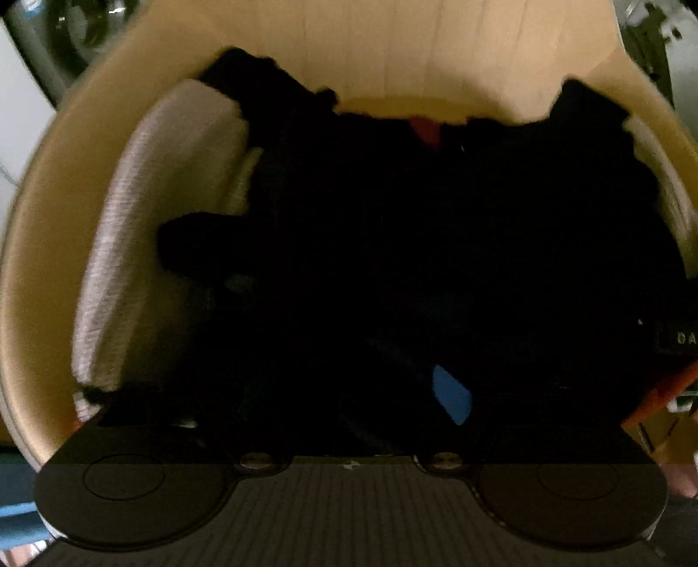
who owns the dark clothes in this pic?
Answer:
can't tell from a photo
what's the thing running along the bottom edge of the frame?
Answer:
part of the dark gripper
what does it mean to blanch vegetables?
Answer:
boil briefly, then chill in ice water
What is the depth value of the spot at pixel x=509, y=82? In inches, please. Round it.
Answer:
About 11 inches from the camera.
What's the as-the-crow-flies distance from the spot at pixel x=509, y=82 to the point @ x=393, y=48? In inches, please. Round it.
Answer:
6 inches or so.
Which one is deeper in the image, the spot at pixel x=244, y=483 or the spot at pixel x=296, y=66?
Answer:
The spot at pixel x=296, y=66 is further.
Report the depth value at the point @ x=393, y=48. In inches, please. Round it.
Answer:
I'd say 11 inches.
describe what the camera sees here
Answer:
A tan, rounded container holds a pile of mostly black fabric with a light textured cloth on the left, and the dark gripper shows along the bottom edge.
